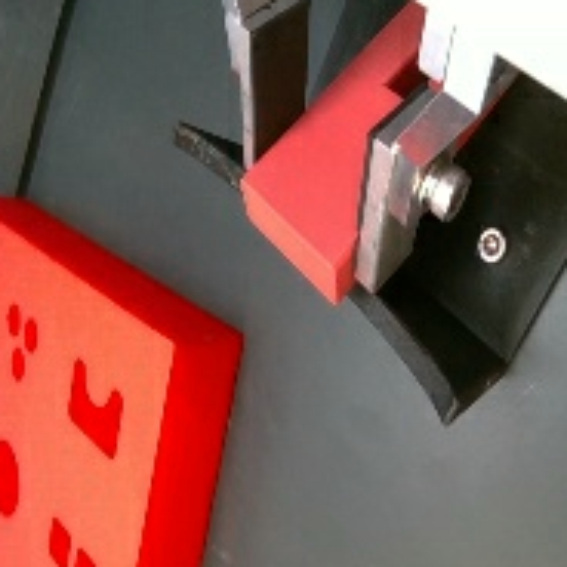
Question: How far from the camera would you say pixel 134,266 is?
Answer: Roughly 30.2 cm.

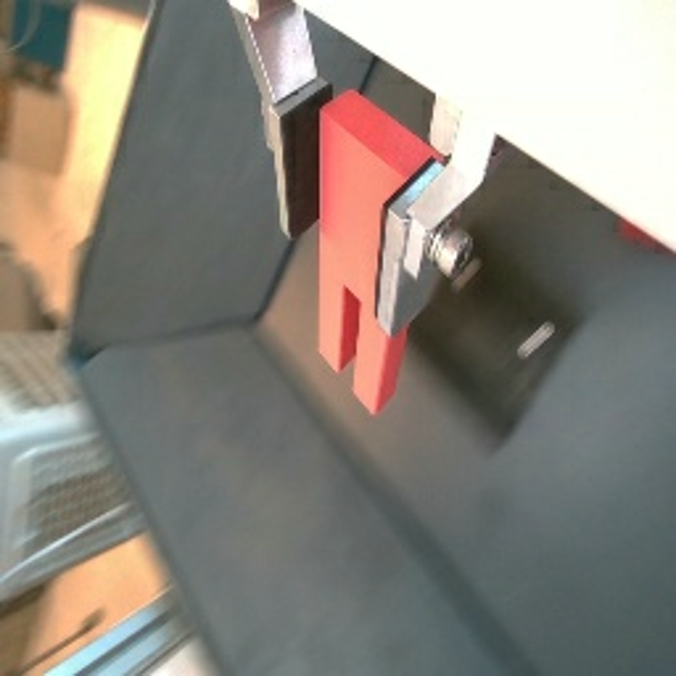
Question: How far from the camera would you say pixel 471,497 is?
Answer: Roughly 40.1 cm.

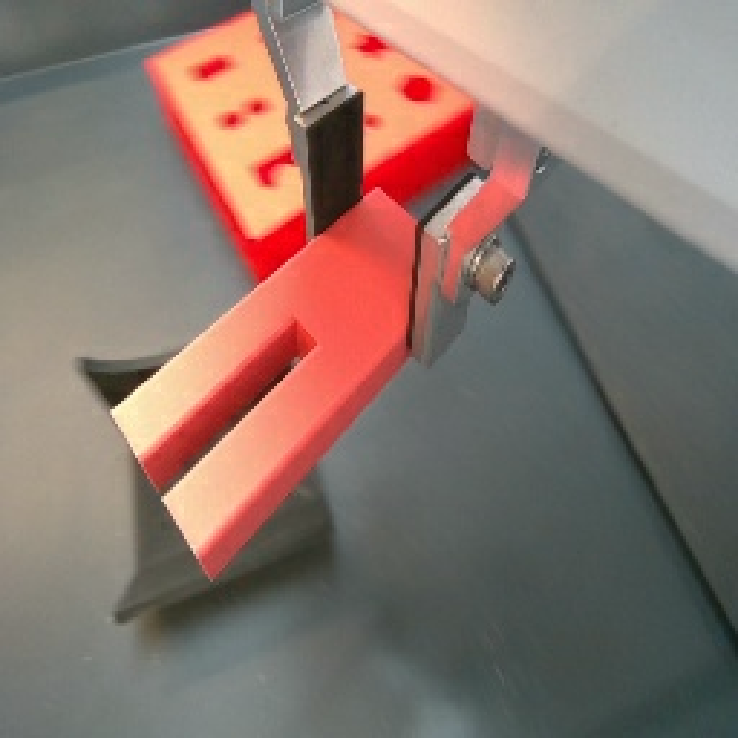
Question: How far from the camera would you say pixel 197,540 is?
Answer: Roughly 10.6 cm.

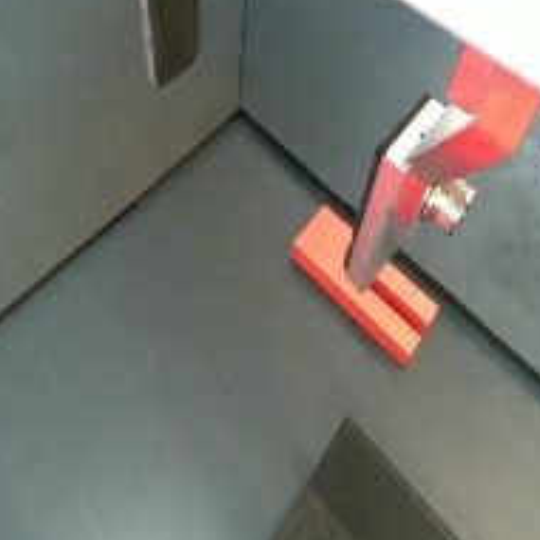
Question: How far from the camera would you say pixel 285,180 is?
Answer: Roughly 37.9 cm.

